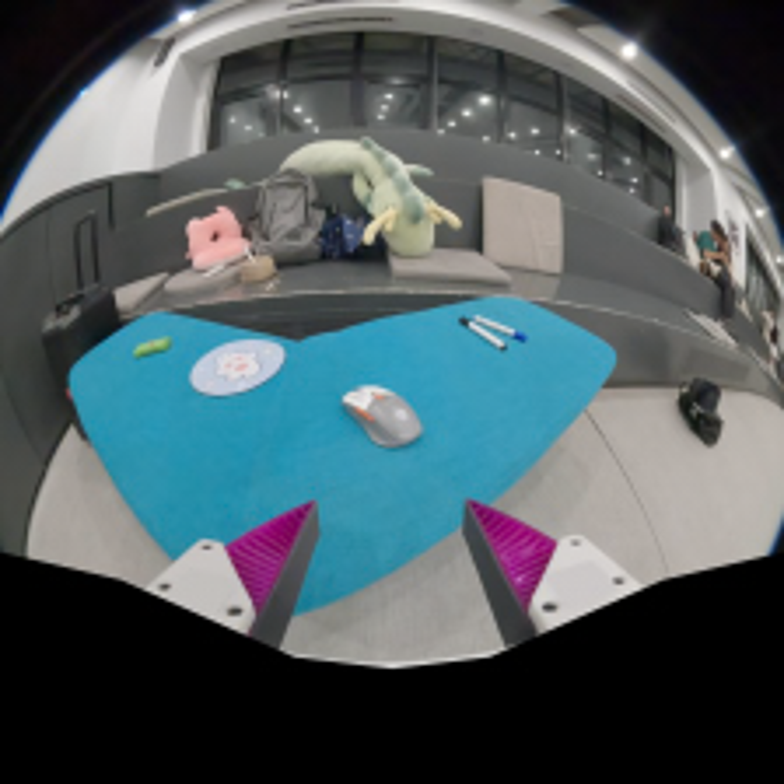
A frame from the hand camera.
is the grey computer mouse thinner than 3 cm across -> No
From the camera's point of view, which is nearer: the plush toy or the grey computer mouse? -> The grey computer mouse is nearer.
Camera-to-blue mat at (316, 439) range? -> Its depth is about 39.9 cm.
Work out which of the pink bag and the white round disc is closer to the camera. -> The white round disc sits closer.
